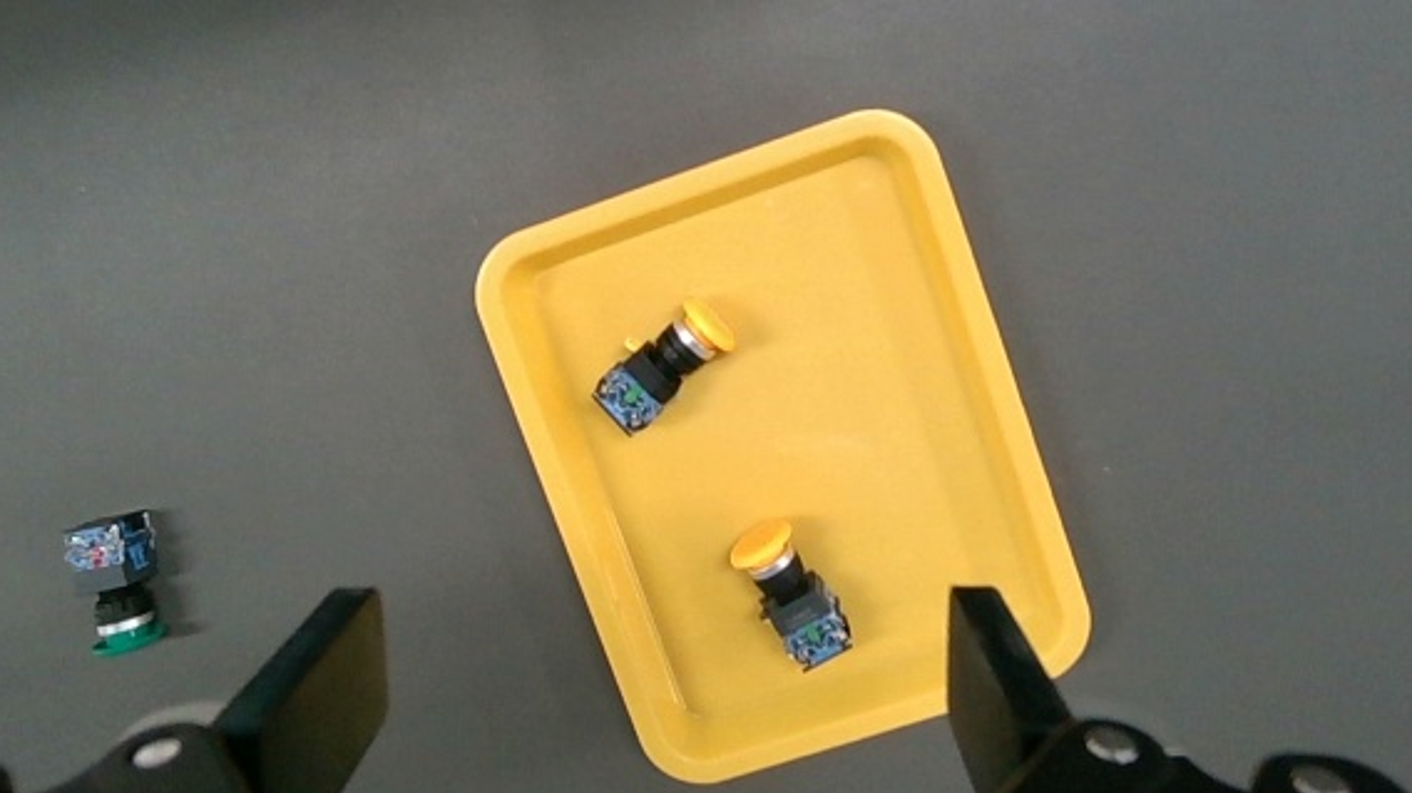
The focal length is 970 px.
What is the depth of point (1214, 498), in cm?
55.0
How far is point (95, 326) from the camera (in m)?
0.582
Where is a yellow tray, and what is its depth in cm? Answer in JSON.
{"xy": [861, 416], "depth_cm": 55.6}
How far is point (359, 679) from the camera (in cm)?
14.2
